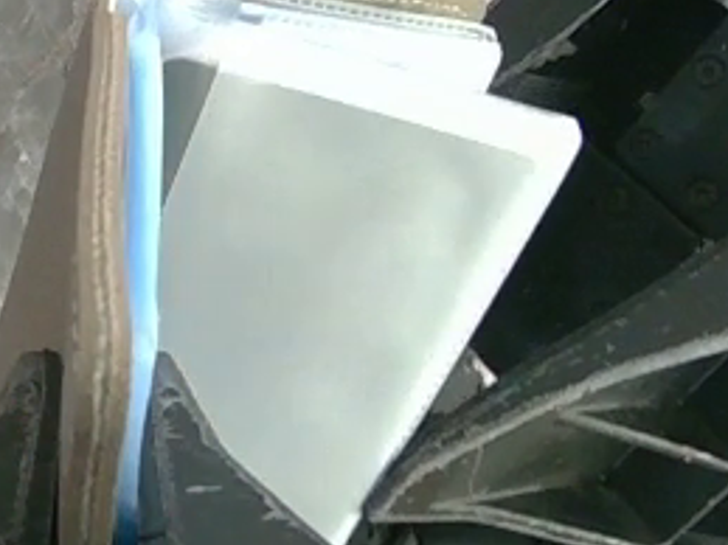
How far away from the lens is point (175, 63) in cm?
14.7

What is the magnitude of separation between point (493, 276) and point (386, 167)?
0.024 m

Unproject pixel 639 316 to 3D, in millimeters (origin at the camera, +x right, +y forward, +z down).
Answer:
(42, 206, 7)

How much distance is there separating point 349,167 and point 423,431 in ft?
0.178

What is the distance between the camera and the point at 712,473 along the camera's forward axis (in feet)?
0.786

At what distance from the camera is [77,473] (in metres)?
0.102

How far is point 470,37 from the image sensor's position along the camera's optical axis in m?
0.165

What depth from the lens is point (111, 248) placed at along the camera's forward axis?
125 mm

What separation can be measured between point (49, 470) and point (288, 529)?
2.3 cm

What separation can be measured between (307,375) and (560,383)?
4.1cm

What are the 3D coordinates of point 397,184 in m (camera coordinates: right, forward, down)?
(0.004, 0.168, -0.012)

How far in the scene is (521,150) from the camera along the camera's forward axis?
6.52 inches

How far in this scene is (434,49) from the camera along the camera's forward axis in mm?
162

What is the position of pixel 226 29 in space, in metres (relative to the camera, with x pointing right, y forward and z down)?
(-0.017, 0.146, -0.029)

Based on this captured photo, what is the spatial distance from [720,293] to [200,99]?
9.7 centimetres

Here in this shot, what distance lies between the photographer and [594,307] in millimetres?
255

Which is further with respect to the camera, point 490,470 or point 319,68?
point 490,470

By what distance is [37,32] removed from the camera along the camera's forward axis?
1.133 feet

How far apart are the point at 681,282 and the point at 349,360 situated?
0.059m
